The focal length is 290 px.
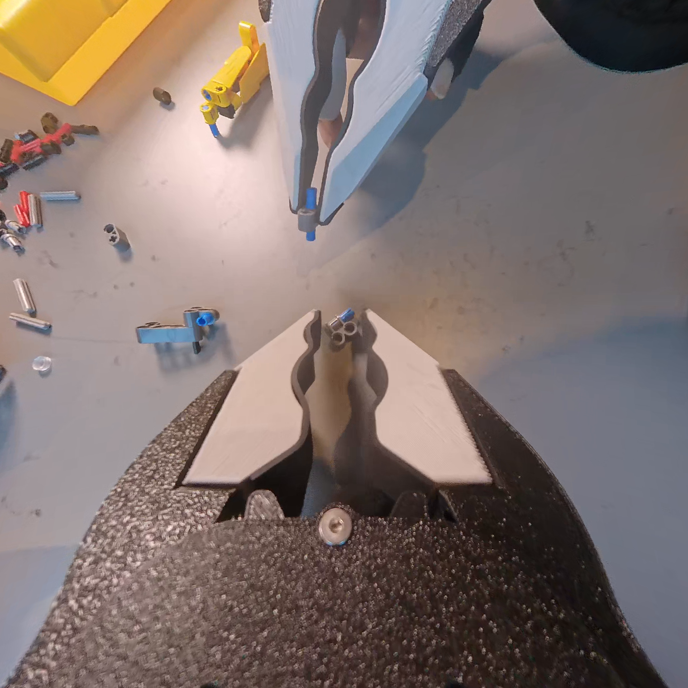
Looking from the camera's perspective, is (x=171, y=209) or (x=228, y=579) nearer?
(x=228, y=579)

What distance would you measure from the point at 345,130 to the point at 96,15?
8.08 inches

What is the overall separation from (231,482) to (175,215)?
0.180 meters

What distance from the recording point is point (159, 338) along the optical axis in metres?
0.148

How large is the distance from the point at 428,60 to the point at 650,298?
0.156m

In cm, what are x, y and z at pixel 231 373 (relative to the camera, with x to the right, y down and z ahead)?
(-3.7, 1.0, 9.4)

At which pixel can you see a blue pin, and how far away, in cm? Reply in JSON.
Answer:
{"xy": [347, 315], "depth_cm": 15.3}

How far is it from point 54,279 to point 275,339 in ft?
0.544

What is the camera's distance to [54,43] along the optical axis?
0.170 meters

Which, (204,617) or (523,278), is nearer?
(204,617)

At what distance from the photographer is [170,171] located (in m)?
0.188

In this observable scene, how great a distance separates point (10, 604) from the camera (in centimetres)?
13.6

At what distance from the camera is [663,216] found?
0.516 feet

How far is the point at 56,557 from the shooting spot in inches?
5.49

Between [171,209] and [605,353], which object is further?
[171,209]

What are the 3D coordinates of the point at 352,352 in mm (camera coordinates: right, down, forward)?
(4, 4, 153)

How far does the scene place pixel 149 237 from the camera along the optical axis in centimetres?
17.7

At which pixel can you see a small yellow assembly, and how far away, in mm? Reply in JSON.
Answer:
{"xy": [233, 85], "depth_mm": 176}

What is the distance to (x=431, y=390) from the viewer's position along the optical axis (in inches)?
3.46
